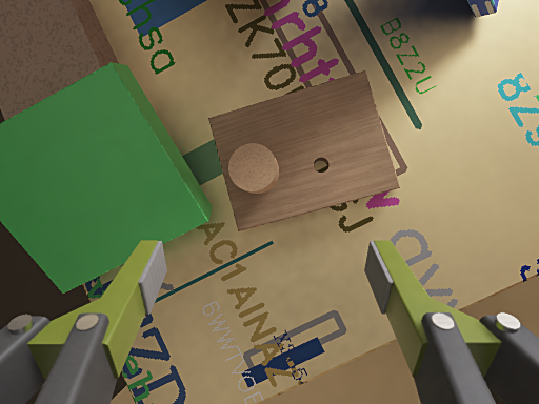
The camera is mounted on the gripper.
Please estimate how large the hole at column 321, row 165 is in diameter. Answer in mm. 8
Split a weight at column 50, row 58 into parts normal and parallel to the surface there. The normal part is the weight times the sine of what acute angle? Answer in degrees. 90
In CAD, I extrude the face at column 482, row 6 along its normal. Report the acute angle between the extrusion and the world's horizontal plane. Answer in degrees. 0
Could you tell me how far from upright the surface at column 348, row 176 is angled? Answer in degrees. 90
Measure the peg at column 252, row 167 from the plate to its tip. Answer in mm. 17
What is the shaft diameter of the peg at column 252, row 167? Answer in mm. 23
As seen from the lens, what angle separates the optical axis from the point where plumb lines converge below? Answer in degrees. 6
